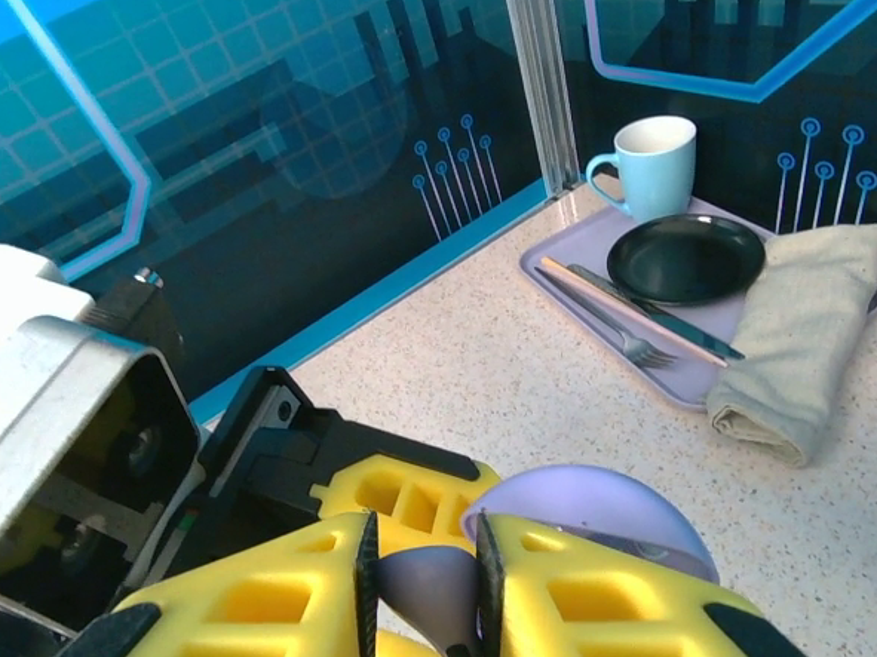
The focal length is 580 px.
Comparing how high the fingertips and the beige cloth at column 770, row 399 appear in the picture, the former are lower.
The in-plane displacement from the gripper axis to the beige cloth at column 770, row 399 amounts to 27 cm to the right and 17 cm down.
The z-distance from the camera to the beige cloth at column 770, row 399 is 44 cm.
